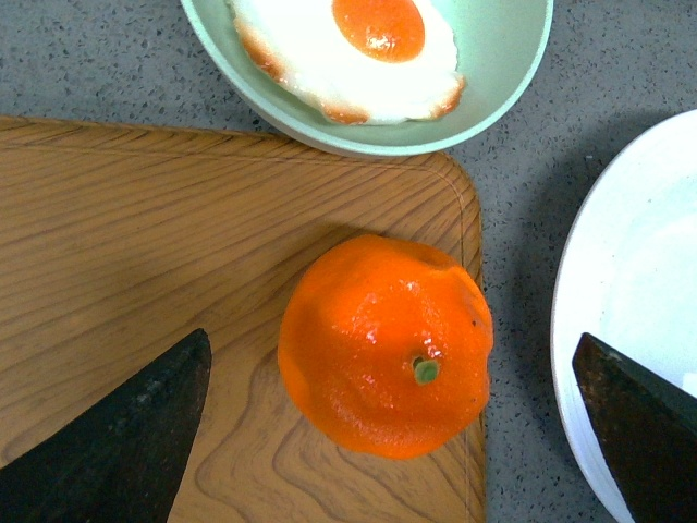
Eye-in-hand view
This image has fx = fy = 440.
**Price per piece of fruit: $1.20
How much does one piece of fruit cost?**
One piece of fruit costs $1.20.

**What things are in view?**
Orange fruit, wooden board, green bowl, fried egg, white plate, gripper fingers

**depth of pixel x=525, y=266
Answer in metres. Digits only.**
0.210

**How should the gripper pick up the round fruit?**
Close the fingers gently around its sides and lift it straight up without squeezing hard.

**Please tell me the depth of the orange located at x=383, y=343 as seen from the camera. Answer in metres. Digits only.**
0.123

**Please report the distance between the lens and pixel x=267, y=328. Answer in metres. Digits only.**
0.165

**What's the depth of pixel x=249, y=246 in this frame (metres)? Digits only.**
0.165

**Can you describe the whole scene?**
A wooden board lies on a speckled grey surface with a bright round fruit near its corner. A green bowl holding a fried egg sits above the board, and a white plate is off to the right. Two dark gripper fingers reach in from the lower corners.

